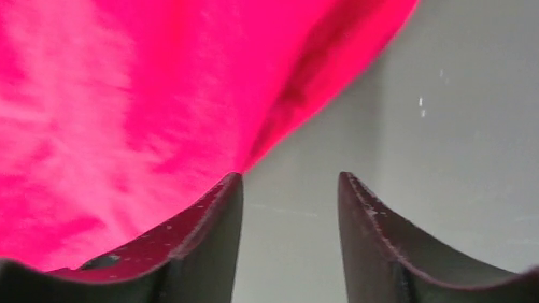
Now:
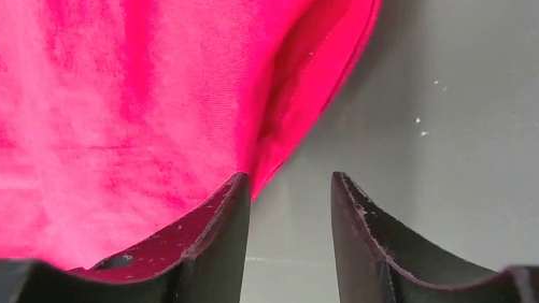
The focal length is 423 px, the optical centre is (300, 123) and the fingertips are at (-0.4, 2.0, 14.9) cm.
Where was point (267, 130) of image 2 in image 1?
[290, 95]
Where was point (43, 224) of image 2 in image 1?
[42, 155]
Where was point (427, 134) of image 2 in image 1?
[424, 116]
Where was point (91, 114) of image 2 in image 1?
[124, 56]
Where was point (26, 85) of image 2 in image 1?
[61, 18]
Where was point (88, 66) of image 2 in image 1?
[129, 10]
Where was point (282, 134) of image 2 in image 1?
[305, 100]
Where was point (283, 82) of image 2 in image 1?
[312, 54]
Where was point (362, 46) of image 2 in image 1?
[393, 39]
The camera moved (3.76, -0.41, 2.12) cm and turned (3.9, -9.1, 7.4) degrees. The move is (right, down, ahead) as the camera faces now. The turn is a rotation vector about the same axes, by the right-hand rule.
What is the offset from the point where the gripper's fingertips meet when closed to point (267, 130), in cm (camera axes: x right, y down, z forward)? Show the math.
In image 1: (290, 95)
Lens distortion: small
With the camera's turn undone = (290, 95) rotated by (-3.9, 9.1, -7.4) degrees = (356, 121)
Parallax in x = 356 - 267 = 89 px
Pixels from centre = 356 - 300 = 56 px
Depth = (focal length * move right - pixels from centre * move ahead) / parallax = (423 * 3.76 - 56 * 2.12) / 89 = (1590.48 - 118.72) / 89 = 1471.76 / 89 = 16.5 cm
Right of the camera = (x - centre x) * depth / focal length = (267 - 300) * 16.5 / 423 = -1.3 cm
Down from the camera = (y - centre y) * depth / focal length = (130 - 123) * 16.5 / 423 = 0.3 cm
Offset = (right, down, depth) - fingertips = (-1.3, 0.3, 16.5) - (-0.4, 2.0, 14.9) = (-0.9, -1.7, 1.6) cm
Would the fingertips close on that exact spot? no
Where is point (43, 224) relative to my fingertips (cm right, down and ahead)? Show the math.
In image 1: (42, 155)
Lens distortion: small
With the camera's turn undone = (42, 155) rotated by (-3.9, 9.1, -7.4) degrees = (132, 207)
Parallax in x = 132 - 43 = 89 px
Pixels from centre = 132 - 300 = -168 px
Depth = (focal length * move right - pixels from centre * move ahead) / parallax = (423 * 3.76 - (-168) * 2.12) / 89 = (1590.48 - (-356.16)) / 89 = 1946.64 / 89 = 21.9 cm
Right of the camera ~ -13.5 cm
Down from the camera ~ 5.3 cm
Offset = (right, down, depth) - fingertips = (-13.5, 5.3, 21.9) - (-0.4, 2.0, 14.9) = (-13.1, 3.3, 7.0) cm
Would the fingertips close on that exact spot? no
